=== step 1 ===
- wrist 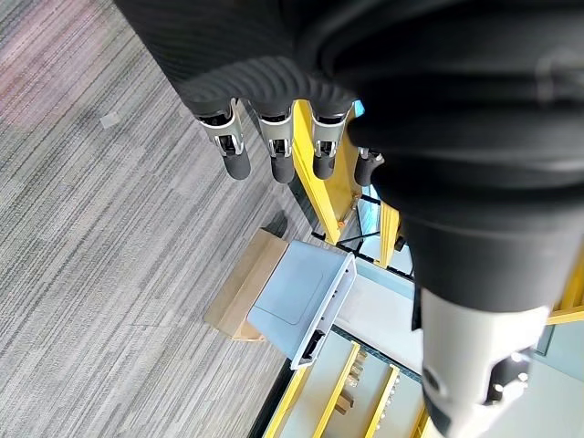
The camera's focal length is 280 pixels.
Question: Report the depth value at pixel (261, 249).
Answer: Roughly 46.8 inches

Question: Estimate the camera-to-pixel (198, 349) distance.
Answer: Roughly 45.9 inches

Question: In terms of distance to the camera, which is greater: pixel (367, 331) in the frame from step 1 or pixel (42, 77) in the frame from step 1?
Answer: Pixel (367, 331) in the frame from step 1

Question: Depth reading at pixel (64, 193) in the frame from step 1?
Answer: Roughly 23.4 inches

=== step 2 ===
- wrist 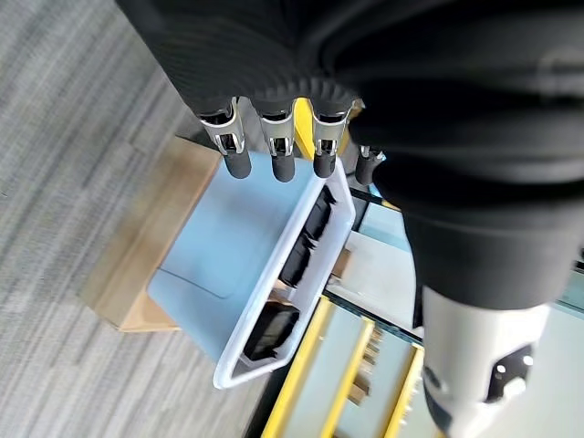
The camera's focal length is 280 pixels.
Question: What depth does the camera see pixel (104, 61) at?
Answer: Roughly 20.5 inches

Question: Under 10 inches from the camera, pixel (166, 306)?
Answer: No

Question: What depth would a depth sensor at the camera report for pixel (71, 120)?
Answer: Roughly 20.1 inches

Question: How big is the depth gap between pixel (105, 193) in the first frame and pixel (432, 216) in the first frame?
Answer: Roughly 23.7 inches

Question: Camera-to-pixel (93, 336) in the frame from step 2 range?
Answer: Roughly 26.7 inches

